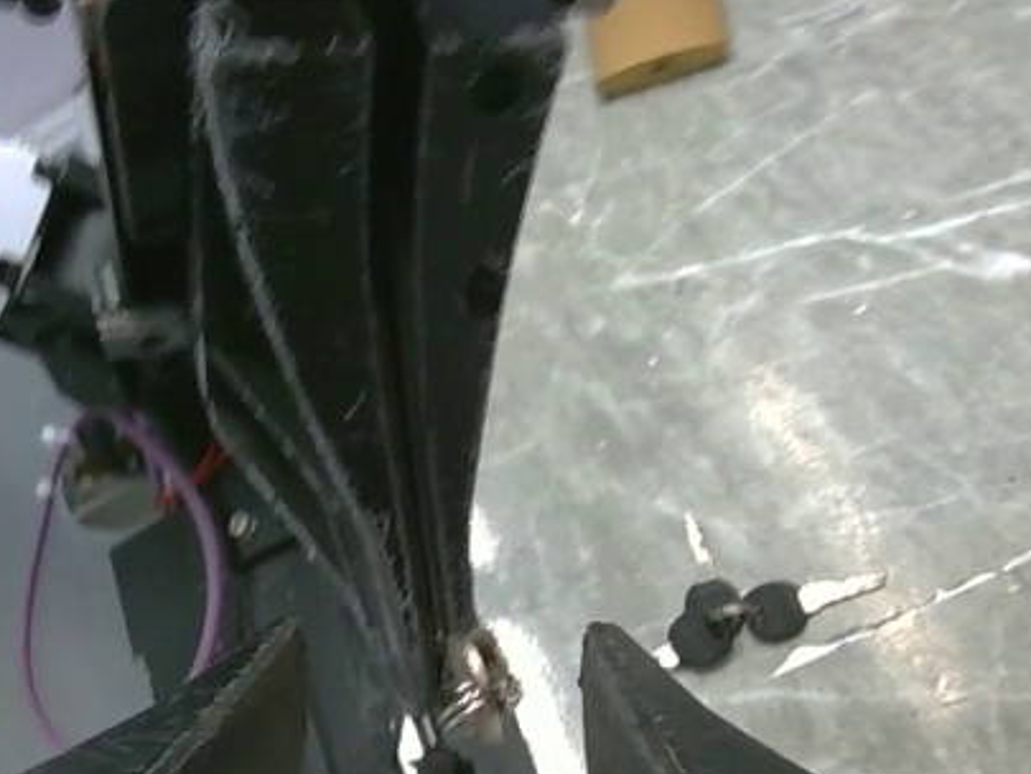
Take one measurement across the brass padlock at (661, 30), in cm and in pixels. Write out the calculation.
Real size: about 6.7 cm
Edge pixels: (590, 54), (723, 10)
Apparent size = sqrt((723 - 590)^2 + (54 - 10)^2) = 140 px
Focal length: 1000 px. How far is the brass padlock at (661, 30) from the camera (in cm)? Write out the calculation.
Distance from the camera = focal length * real size / apparent size = 1000 * 6.7 / 140 = 47.9 cm
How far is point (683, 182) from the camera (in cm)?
47.9
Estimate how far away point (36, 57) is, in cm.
64.7
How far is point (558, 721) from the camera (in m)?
0.408
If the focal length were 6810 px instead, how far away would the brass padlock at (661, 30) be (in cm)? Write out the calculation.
Distance from the camera = focal length * real size / apparent size = 6810 * 6.7 / 140 = 325.9 cm
